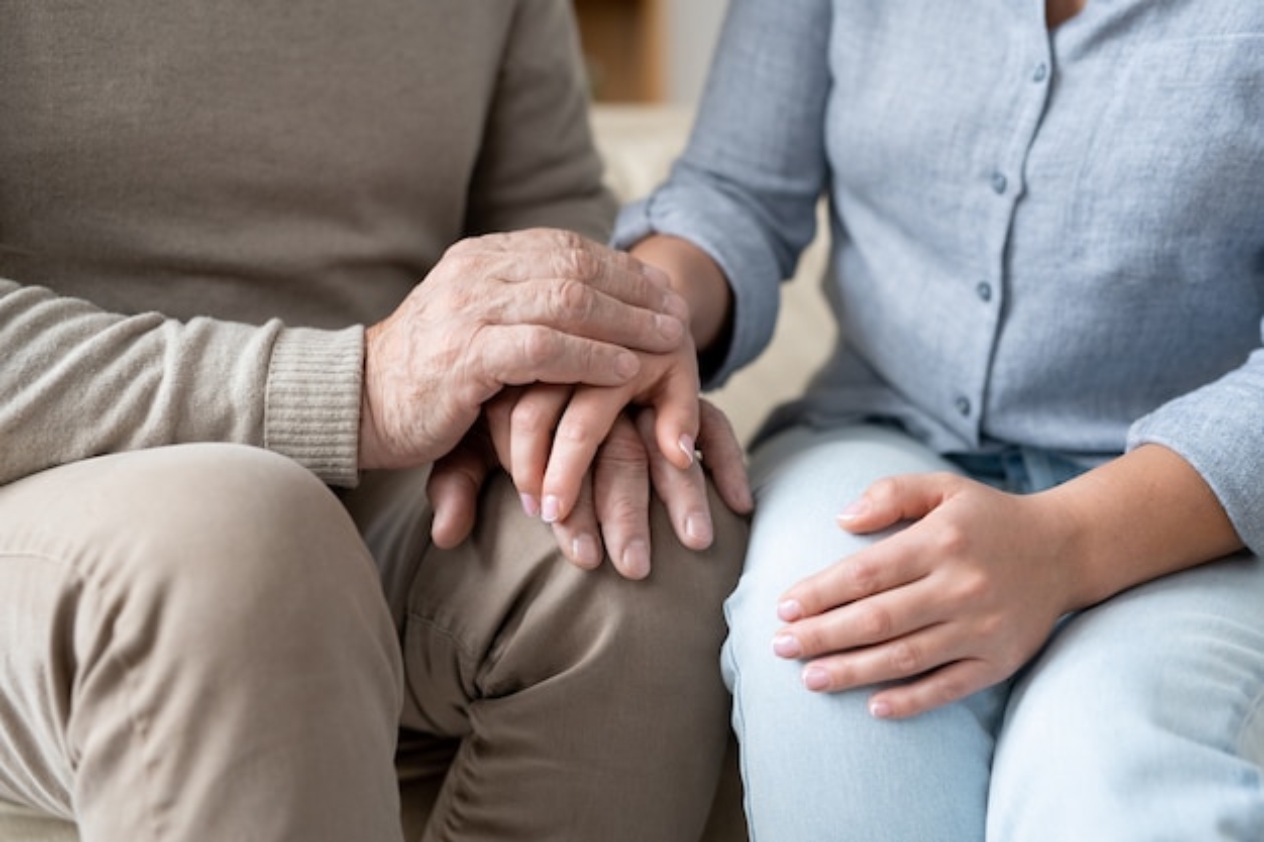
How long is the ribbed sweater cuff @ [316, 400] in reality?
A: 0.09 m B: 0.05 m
A
